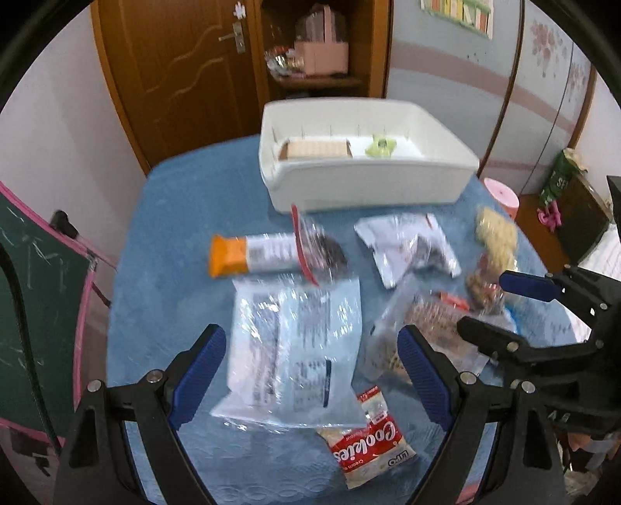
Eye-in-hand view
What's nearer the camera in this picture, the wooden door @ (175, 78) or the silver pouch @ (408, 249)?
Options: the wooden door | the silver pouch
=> the silver pouch
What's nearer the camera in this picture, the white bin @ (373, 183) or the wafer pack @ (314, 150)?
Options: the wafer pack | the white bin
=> the white bin
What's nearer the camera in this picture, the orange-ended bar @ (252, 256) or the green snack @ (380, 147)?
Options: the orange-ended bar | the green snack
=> the orange-ended bar
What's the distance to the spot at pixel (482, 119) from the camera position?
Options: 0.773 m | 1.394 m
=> 0.773 m
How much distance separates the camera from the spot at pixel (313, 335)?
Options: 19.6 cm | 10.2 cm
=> 19.6 cm
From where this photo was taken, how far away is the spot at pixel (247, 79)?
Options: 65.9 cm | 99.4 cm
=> 99.4 cm
